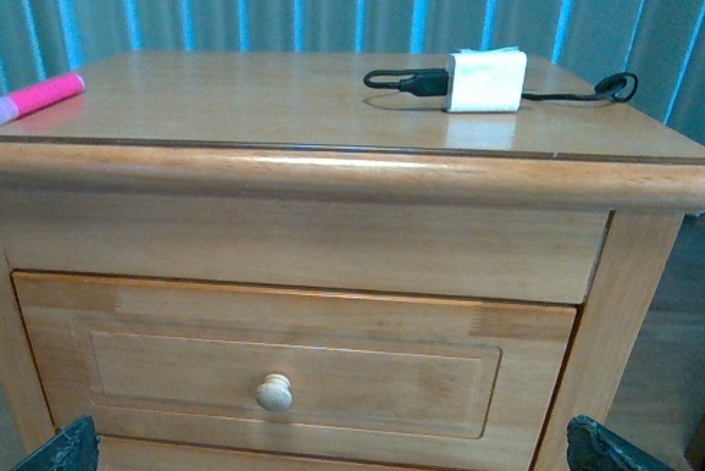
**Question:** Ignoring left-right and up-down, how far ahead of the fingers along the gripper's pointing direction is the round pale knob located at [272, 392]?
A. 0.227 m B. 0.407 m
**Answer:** A

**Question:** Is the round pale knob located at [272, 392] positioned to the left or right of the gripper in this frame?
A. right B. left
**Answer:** B

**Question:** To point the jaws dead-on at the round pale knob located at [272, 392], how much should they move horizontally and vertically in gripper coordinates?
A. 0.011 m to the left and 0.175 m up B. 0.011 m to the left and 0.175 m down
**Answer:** B

